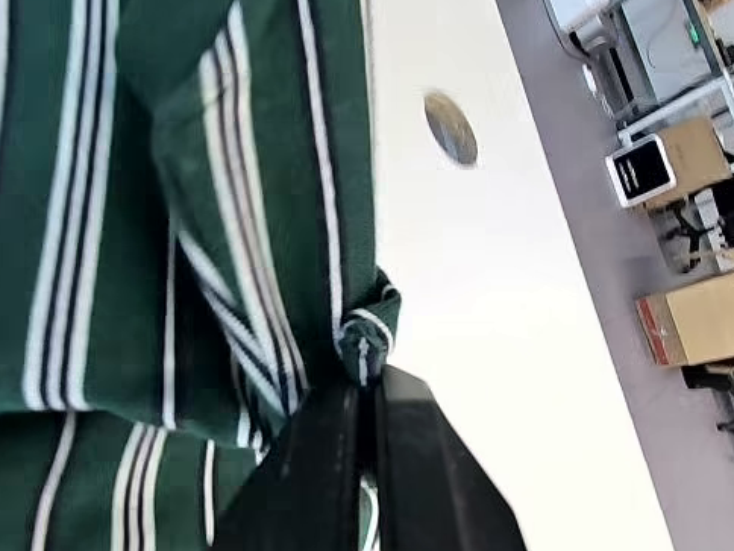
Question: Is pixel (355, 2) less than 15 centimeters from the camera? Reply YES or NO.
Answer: YES.

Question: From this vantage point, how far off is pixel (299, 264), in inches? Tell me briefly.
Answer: Pixel (299, 264) lies at roughly 3.7 inches from the camera.

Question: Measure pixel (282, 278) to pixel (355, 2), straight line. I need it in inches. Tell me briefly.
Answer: The segment joining pixel (282, 278) and pixel (355, 2) has a length of 2.8 inches.

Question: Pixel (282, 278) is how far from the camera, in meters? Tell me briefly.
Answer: From the lens, pixel (282, 278) is about 0.093 meters away.

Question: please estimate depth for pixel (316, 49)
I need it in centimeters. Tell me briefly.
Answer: The depth of pixel (316, 49) is 10.9 centimeters.

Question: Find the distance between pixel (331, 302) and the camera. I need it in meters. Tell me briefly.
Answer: Along the camera's viewing axis, pixel (331, 302) is 0.091 meters out.

